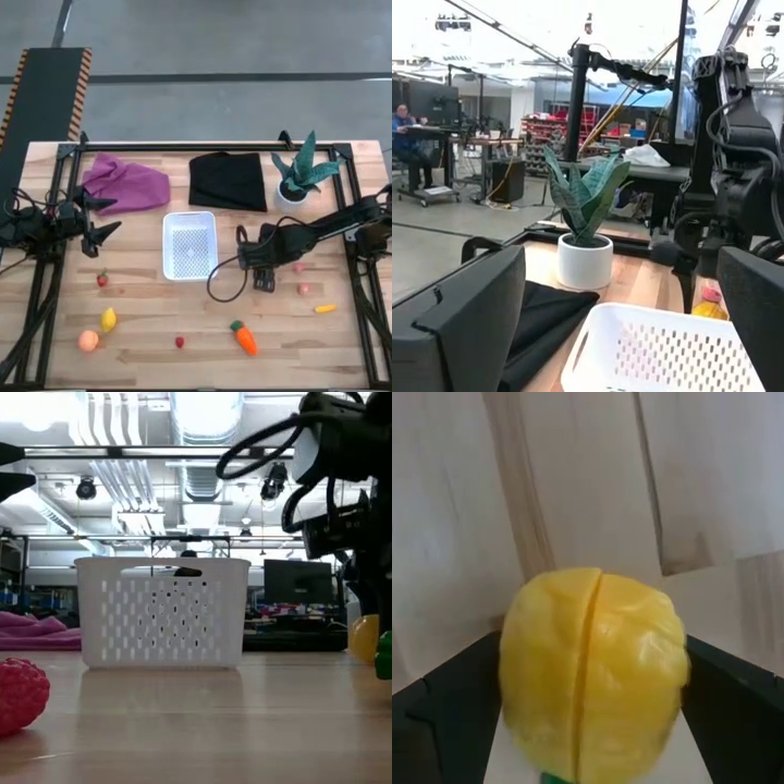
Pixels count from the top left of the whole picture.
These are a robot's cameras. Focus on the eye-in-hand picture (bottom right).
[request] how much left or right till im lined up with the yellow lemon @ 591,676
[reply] left: 4 millimeters
